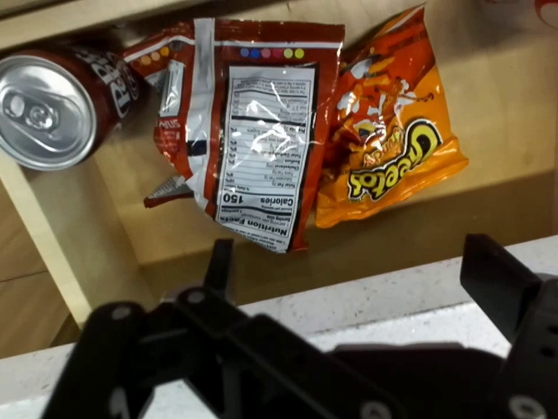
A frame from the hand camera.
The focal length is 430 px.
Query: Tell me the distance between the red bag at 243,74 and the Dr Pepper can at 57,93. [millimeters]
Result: around 95 millimeters
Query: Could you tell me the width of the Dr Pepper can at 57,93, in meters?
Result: around 0.072 meters
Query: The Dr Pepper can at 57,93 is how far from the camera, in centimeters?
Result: around 19.8 centimeters
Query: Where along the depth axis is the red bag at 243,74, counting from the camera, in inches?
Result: around 9.3 inches
